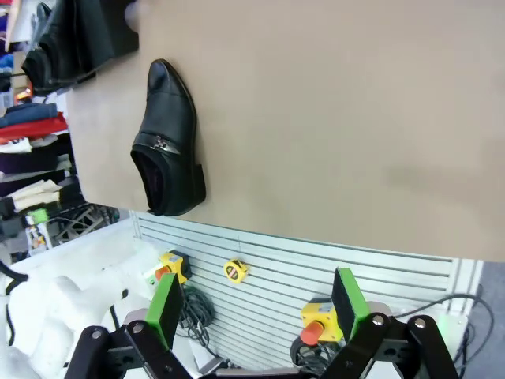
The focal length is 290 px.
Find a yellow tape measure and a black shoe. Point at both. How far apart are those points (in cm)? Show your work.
Yellow tape measure: at (235, 270), depth ≈ 70.1 cm
Black shoe: at (163, 145), depth ≈ 43.1 cm
Gap in the image plane ≈ 28.4 cm
Depth gap = 70.1 − 43.1 = 27.0 cm
Total distance = √(gap in the image plane² + depth gap²) = √(28.4² + 27.0²) = 39.2 cm
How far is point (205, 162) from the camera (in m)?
0.49
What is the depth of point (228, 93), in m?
0.42
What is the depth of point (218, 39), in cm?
39.8
